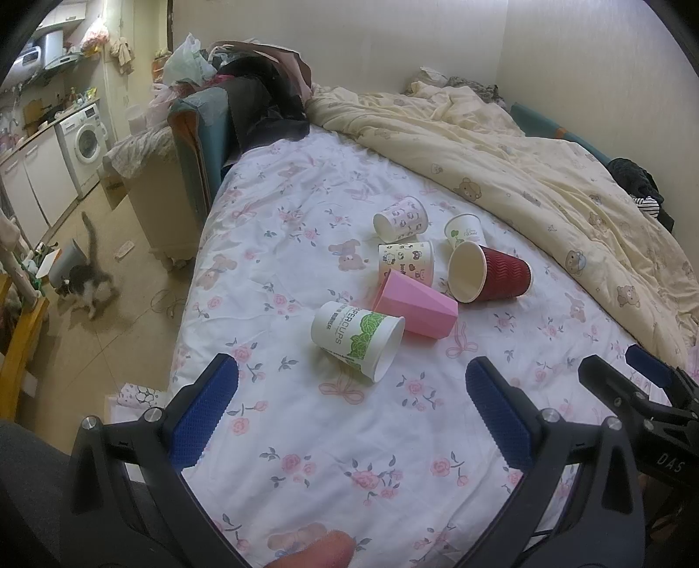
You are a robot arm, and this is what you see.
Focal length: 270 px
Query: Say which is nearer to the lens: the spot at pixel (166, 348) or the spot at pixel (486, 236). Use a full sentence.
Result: From the camera's viewpoint, the closer of the spot at pixel (166, 348) and the spot at pixel (486, 236) is the spot at pixel (486, 236).
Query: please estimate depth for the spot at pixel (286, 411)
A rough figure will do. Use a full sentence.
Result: The spot at pixel (286, 411) has a depth from the camera of 24 centimeters.
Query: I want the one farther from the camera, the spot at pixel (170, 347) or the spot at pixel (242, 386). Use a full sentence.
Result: Comparing the spot at pixel (170, 347) with the spot at pixel (242, 386), the object at greater depth is the spot at pixel (170, 347).
